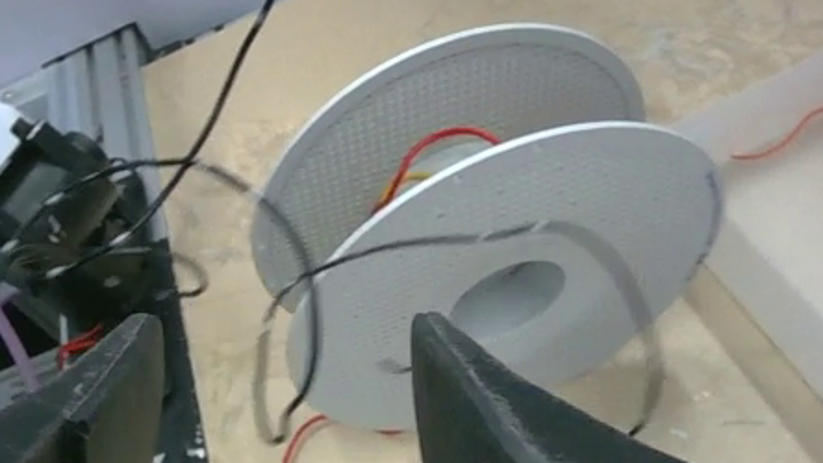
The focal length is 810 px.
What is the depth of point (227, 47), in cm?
68.9
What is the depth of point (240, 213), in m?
0.57
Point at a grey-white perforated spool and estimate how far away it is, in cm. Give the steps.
Pixel: (505, 78)
Edges: (268, 197), (607, 48)
Apparent span = sqrt((607 - 268)**2 + (197 - 48)**2) = 370 px
Physical span ~ 15.6 cm
Depth = focal length * physical span / apparent span = 810 * 15.6 / 370 = 34.2 cm
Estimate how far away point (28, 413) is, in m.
0.10
